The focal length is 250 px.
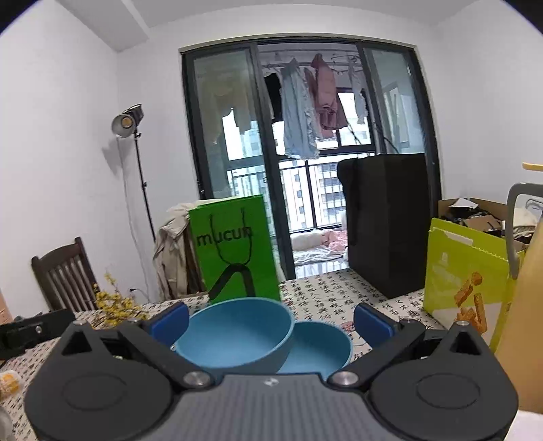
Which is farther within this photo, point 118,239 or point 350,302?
point 118,239

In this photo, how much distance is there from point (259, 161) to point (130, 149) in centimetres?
113.8

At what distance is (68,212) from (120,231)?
0.611 meters

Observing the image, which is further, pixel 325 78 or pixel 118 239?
pixel 325 78

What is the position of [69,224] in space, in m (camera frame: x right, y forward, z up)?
(-1.165, 1.100, 0.120)

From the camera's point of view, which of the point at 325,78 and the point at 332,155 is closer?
the point at 325,78

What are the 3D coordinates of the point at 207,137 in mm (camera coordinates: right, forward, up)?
(-574, 2050, 959)

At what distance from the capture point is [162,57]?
5.422 feet

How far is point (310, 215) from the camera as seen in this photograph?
406.0 centimetres

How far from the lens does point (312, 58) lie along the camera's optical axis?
2469 mm

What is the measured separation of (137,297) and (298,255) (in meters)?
2.191

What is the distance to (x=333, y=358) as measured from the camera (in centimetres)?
37.9

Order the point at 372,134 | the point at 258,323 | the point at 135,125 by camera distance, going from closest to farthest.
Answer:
the point at 258,323
the point at 135,125
the point at 372,134

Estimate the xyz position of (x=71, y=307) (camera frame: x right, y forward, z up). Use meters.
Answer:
(-1.026, 0.951, -0.319)

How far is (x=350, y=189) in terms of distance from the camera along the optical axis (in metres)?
0.684

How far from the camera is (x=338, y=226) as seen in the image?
4132mm

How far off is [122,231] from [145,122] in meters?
0.918

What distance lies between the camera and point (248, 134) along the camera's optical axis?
2.118 metres

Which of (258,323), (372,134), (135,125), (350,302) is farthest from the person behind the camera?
(372,134)

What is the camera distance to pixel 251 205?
563 millimetres

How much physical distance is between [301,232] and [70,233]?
10.325 feet

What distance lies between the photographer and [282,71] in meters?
2.504

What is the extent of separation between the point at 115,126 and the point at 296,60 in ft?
7.076
